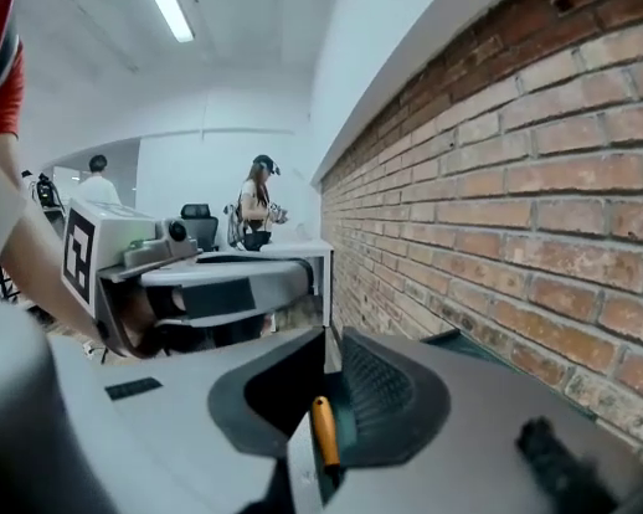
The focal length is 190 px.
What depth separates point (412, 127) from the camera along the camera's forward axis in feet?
1.524

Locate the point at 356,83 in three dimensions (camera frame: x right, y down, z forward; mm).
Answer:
(125, -642, 522)

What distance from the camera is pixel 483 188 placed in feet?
0.916

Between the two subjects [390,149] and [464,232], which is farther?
[390,149]

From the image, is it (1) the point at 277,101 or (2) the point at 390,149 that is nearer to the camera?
(2) the point at 390,149

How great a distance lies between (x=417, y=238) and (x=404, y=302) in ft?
0.741

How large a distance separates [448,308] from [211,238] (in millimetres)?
2276

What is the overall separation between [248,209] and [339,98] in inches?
44.88

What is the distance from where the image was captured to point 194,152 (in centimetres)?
198.4

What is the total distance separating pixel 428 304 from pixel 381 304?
0.302m

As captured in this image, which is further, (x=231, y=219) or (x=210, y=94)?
(x=210, y=94)

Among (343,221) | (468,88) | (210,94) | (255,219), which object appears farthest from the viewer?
(210,94)

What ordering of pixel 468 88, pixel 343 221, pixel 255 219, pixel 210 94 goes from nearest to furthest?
1. pixel 468 88
2. pixel 343 221
3. pixel 255 219
4. pixel 210 94

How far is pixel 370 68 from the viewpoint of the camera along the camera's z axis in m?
0.404

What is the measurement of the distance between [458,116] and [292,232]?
1.998m

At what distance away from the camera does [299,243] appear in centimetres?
186.0

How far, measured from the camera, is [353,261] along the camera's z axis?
43.93 inches

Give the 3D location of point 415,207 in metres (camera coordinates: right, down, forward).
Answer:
(0.281, -0.144, 0.510)

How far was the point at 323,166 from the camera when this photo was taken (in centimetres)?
148.5

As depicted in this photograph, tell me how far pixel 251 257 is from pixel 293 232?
6.804ft

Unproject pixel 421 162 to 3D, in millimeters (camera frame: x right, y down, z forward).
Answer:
(289, -271, 457)

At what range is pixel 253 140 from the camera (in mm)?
2092

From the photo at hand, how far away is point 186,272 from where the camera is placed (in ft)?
0.335
